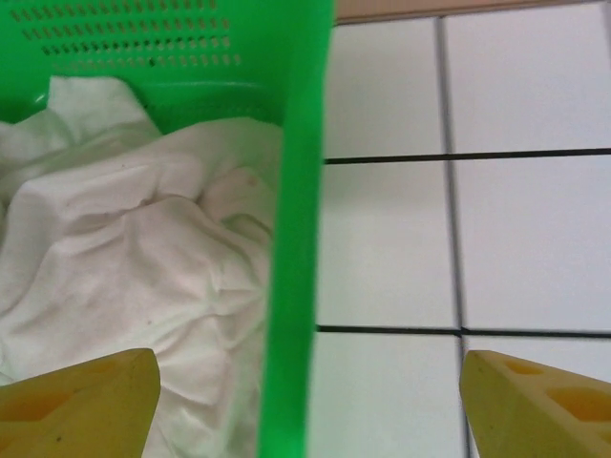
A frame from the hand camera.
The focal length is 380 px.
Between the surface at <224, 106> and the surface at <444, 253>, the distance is 6.6 in.
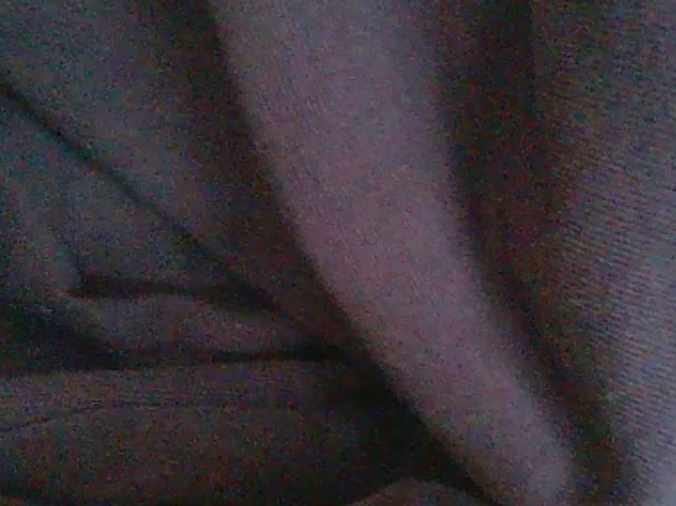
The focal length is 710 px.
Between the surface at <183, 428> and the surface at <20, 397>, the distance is 1.0 in.
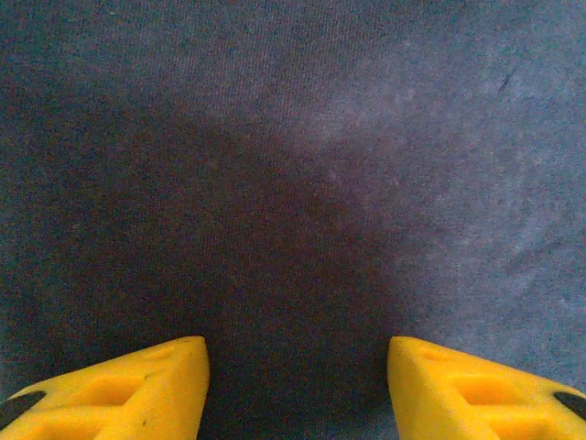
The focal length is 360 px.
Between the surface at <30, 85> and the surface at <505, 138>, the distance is 4.8 in.
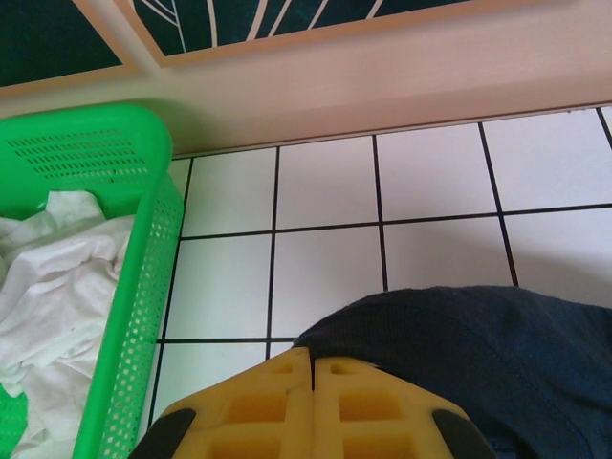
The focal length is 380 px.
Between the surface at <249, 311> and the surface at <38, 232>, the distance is 9.7 in.
